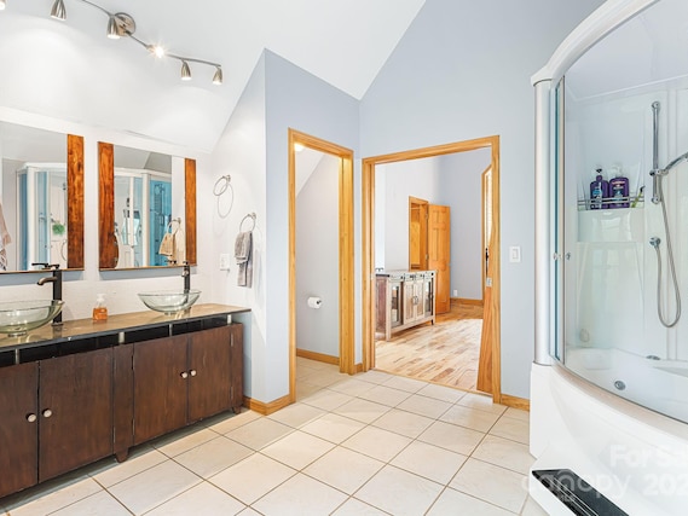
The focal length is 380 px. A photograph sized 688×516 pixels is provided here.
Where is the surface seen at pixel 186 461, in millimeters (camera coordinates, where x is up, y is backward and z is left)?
(-1161, -2179, 898)

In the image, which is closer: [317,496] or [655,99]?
[317,496]

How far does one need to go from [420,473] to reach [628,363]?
4.64 feet

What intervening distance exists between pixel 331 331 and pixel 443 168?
17.4 ft

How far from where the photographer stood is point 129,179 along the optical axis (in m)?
2.70

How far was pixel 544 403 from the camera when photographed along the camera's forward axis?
6.93 feet

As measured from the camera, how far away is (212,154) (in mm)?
3181

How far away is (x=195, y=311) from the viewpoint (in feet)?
8.94

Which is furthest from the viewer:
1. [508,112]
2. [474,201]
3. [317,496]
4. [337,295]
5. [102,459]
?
[474,201]

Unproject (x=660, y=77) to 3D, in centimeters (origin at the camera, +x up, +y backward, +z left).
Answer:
(112, -233, -197)

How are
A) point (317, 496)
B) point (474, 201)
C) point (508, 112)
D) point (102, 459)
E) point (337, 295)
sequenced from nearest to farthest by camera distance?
point (317, 496)
point (102, 459)
point (508, 112)
point (337, 295)
point (474, 201)

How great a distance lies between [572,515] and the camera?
4.97 ft

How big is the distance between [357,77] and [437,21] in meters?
0.81

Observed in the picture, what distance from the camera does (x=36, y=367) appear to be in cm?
185

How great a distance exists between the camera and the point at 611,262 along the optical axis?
96.0 inches

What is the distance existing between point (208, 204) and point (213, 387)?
1451 mm

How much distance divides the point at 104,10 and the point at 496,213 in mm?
2849

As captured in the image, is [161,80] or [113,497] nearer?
[113,497]

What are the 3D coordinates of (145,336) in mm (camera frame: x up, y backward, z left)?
(-486, -2360, 1226)

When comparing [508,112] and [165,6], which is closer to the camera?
[165,6]

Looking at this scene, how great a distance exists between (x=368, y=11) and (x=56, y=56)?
87.4 inches

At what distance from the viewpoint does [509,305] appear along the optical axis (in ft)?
9.52

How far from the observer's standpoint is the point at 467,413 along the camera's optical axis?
277 centimetres
